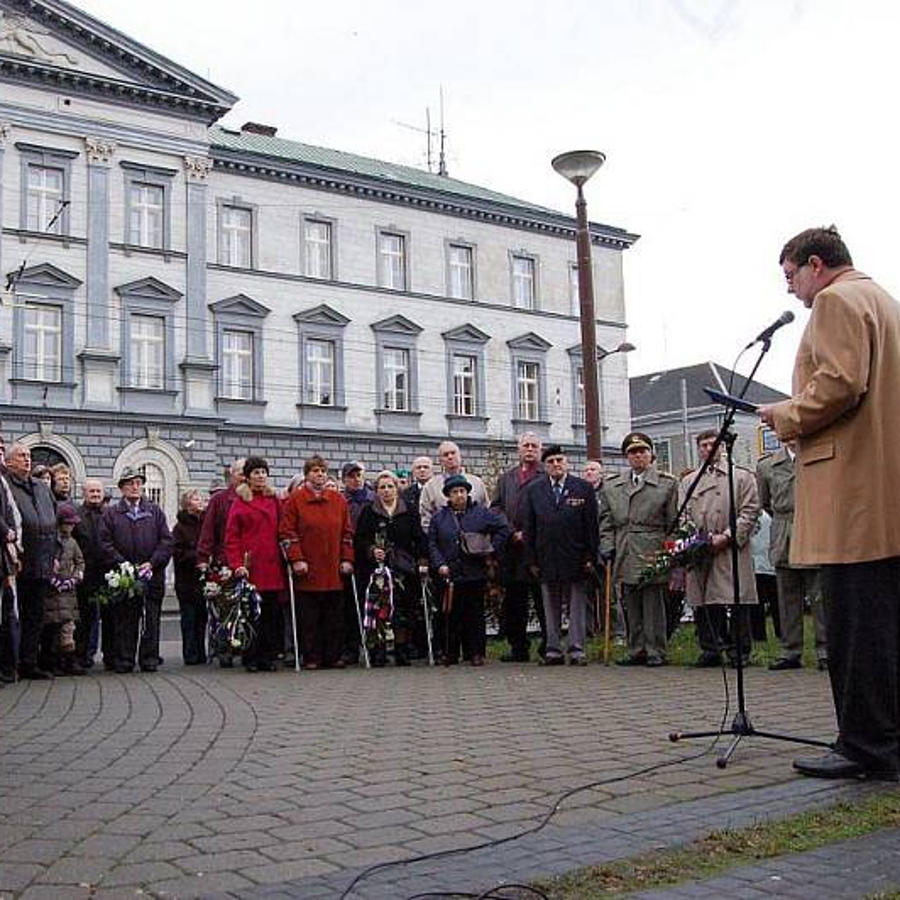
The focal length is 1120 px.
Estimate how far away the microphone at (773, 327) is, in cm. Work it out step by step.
Edges: (749, 348), (790, 310)
Physical size across the view ≈ 27.0 cm
Size in pixels = √((790 − 749)² + (348 − 310)²) = 56 px
Depth = focal length × physical size ÷ size in pixels = 1120 × 27.0 ÷ 56 = 540.0 cm
